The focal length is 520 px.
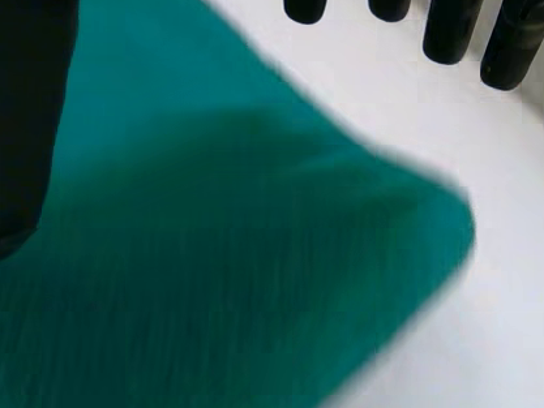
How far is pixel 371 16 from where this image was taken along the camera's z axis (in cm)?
51.1

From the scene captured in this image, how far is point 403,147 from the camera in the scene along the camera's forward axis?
1.093 feet

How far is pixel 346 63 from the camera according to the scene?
0.382 meters

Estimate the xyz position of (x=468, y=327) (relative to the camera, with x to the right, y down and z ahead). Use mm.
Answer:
(92, 58, 236)

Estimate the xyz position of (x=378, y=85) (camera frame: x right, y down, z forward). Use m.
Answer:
(0.081, -0.090, 0.386)

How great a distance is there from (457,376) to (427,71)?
345 millimetres

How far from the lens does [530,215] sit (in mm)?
368

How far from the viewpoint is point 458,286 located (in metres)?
0.255

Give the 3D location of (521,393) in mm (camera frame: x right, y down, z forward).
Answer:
(110, 84, 223)

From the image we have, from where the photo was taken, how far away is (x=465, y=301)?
9.78 inches

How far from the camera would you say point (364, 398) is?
178 mm

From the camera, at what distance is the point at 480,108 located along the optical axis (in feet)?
1.620

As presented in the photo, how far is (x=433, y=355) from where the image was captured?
211 millimetres
